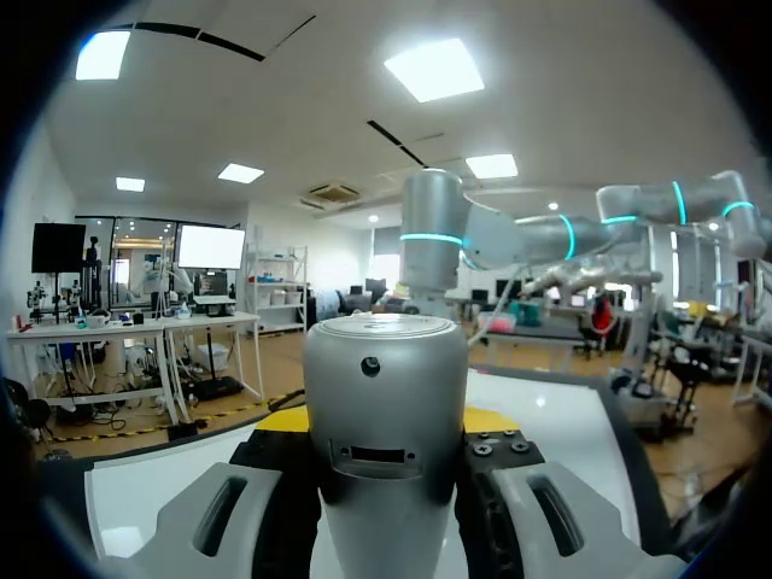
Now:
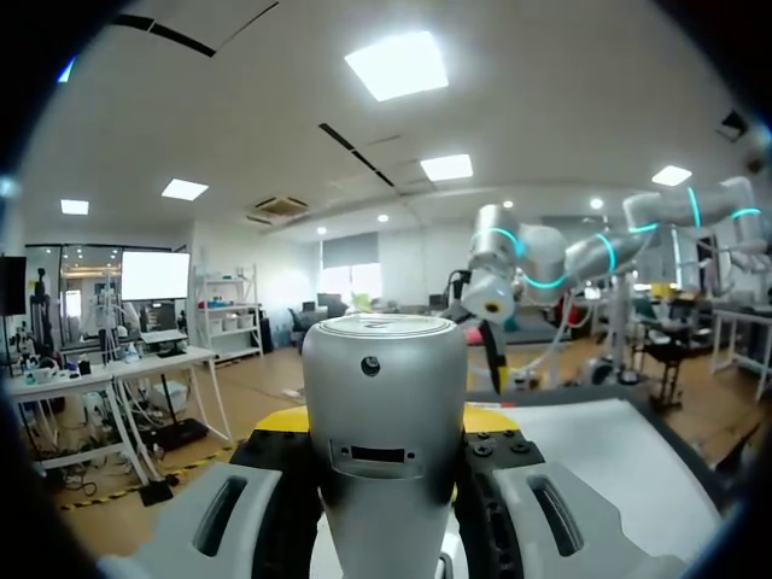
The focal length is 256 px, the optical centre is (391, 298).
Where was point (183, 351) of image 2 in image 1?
[231, 314]
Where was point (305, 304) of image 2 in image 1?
[353, 288]
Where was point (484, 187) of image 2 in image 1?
[528, 187]
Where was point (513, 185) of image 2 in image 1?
[555, 185]
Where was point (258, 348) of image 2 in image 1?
[302, 324]
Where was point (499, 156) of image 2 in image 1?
[542, 157]
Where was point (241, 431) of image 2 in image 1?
[275, 392]
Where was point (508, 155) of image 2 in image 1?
[550, 156]
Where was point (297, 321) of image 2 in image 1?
[343, 303]
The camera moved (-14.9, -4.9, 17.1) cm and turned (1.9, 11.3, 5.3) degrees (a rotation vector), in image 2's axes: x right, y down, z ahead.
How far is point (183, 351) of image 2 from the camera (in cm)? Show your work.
Same point in image 1: (231, 314)
Lens distortion: too large to triangulate
Depth ~ 134.9 cm
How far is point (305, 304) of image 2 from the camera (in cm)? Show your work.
Same point in image 1: (353, 288)
Lens distortion: small
Without the rotation = (353, 288) rotated by (-1.9, -11.3, -5.3) degrees = (299, 302)
Parallax in x = 299 - 305 = -6 px, too small to triangulate
Depth ~ 547.4 cm
